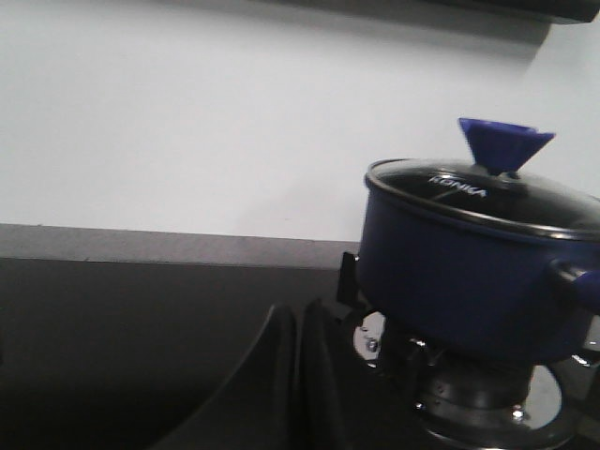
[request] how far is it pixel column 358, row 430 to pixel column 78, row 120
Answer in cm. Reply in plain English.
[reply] That's roughly 51.6 centimeters.
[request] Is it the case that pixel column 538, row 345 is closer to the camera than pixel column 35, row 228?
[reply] yes
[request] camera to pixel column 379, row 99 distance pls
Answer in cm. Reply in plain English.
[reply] Roughly 55.6 centimeters.
